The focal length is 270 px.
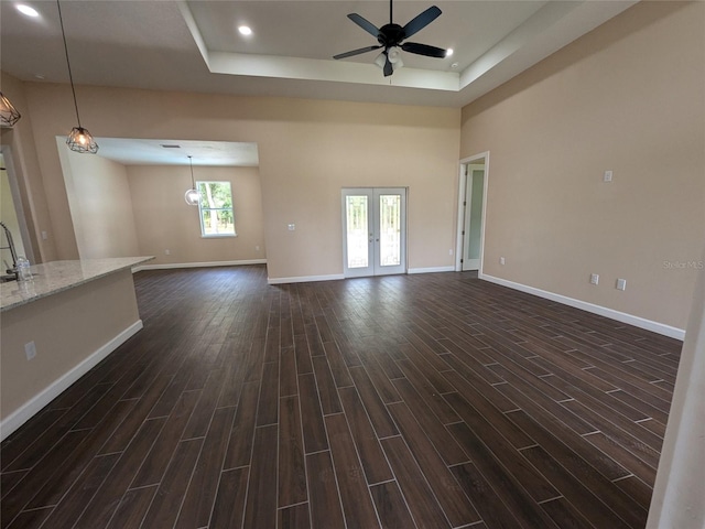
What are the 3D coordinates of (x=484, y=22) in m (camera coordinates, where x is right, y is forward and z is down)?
(1.76, 3.64, -3.24)

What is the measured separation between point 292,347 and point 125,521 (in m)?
1.75

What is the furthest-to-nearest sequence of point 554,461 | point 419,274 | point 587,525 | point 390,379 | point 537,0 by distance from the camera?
point 419,274
point 537,0
point 390,379
point 554,461
point 587,525

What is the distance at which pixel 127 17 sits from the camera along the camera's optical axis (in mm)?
2959

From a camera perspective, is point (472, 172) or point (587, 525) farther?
point (472, 172)

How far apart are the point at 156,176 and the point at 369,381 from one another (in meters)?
8.14

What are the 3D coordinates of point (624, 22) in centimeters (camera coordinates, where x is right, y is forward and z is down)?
(307, 308, -273)

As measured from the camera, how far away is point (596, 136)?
347cm

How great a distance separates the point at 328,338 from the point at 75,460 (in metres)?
2.06

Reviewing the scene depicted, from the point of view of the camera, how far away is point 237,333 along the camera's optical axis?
3.34m

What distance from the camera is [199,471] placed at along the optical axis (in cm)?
153

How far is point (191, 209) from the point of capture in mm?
7715

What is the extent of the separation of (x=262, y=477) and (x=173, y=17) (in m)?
4.42

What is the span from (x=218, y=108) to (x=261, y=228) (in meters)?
3.75

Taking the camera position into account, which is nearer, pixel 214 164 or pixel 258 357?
pixel 258 357

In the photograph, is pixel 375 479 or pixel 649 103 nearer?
pixel 375 479

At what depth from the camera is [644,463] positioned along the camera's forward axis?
152 cm

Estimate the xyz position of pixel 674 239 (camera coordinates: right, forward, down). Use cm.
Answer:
(338, 285, -26)

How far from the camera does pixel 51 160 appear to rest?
4.48 metres

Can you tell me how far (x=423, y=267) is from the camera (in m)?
6.40

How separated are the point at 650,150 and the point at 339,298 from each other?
168 inches

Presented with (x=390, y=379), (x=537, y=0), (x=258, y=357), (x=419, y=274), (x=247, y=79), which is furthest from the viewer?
(x=419, y=274)

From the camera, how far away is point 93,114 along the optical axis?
14.8ft
